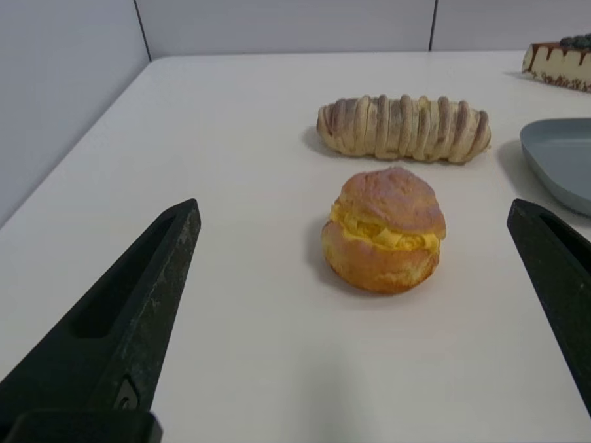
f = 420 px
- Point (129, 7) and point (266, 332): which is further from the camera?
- Point (129, 7).
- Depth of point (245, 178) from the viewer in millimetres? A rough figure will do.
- 363 mm.
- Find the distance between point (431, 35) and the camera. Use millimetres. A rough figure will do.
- 579 mm.
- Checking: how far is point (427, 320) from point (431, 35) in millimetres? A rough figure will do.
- 481 mm.
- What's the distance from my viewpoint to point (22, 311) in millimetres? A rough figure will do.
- 262 mm.
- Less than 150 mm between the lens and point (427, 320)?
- No.
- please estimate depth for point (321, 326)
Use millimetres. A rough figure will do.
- 239 mm.
